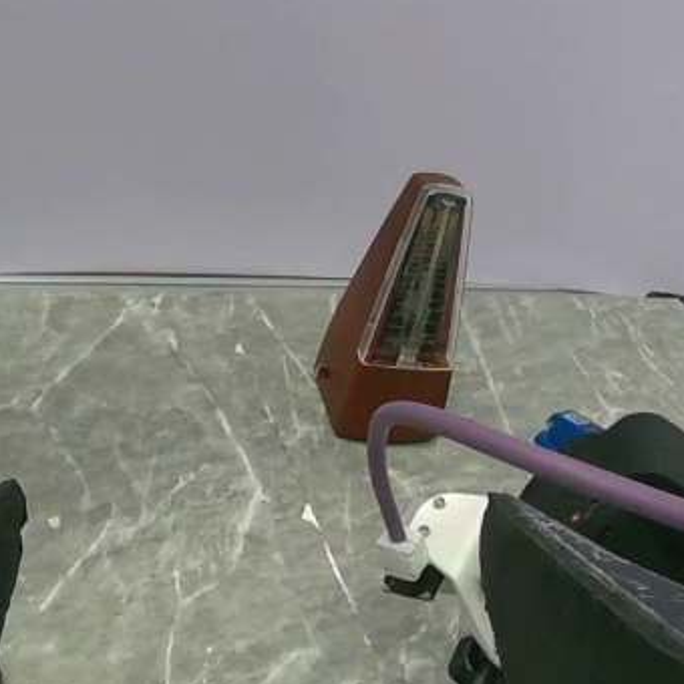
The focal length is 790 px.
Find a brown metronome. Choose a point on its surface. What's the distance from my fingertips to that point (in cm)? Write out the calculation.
Where the fingertips would meet: pixel (249, 505), depth ~ 14.9 cm
Brown metronome: pixel (389, 340), depth ~ 60.6 cm
Ahead = object depth - fingertip depth = 60.6 - 14.9 = 45.7 cm
Right of the fingertips ~ 8.9 cm
Down from the fingertips ~ -7.2 cm
Total distance = sqrt(ahead**2 + right**2 + down**2) = sqrt(45.7**2 + 8.9**2 + (-7.2)**2) = 47.1 cm
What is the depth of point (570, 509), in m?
0.277
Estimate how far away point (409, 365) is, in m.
0.613
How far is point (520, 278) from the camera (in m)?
0.918
